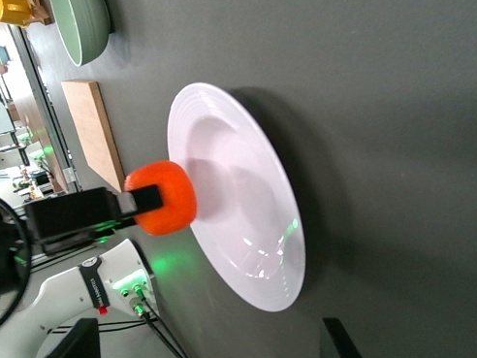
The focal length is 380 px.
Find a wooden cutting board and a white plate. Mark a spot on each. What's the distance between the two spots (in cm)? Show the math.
Wooden cutting board: pixel (82, 94), depth ≈ 79.8 cm
White plate: pixel (246, 226), depth ≈ 37.6 cm
Difference across the image ≈ 41.2 cm
Depth difference = 79.8 - 37.6 = 42.2 cm
Straight-line distance = √(difference across the image² + depth difference²) = √(41.2² + 42.2²) = 59.0 cm
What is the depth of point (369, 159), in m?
0.232
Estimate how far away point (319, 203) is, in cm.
28.5
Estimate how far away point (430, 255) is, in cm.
21.7
